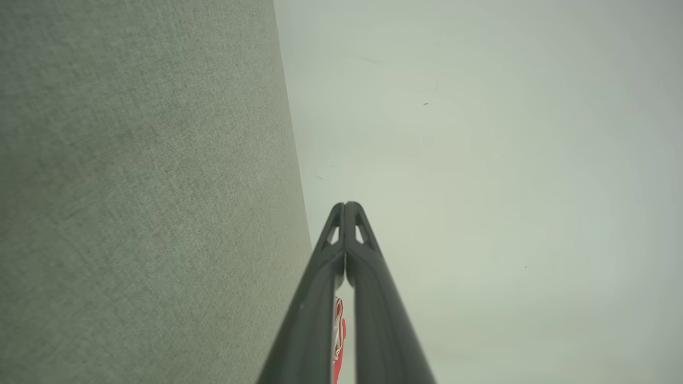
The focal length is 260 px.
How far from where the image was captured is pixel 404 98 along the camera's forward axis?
0.355 m

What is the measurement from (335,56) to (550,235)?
0.386m

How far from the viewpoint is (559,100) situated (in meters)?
0.299

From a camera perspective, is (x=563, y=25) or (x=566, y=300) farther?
(x=566, y=300)

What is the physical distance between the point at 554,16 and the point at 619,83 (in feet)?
0.425

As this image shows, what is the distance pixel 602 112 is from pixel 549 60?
0.405 feet

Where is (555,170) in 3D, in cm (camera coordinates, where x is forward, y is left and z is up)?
(31.2, -26.3, 4.1)

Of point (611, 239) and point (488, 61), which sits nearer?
point (488, 61)

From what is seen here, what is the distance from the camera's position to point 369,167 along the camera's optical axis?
403 mm

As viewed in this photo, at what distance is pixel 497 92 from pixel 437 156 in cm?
10.1

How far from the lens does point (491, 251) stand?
356mm

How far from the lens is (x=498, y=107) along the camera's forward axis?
11.92 inches

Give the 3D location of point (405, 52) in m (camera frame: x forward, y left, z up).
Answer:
(0.340, -0.083, 0.203)

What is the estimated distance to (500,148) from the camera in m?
0.318

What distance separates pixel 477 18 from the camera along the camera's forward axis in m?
0.315

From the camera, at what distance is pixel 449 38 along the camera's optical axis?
32.6 centimetres

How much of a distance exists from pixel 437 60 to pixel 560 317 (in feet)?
1.691

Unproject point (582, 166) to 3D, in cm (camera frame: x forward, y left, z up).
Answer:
(31.5, -30.3, 4.7)

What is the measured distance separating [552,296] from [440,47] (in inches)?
18.09

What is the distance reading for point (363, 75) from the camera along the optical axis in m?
0.356

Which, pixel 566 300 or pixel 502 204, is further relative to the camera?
pixel 566 300
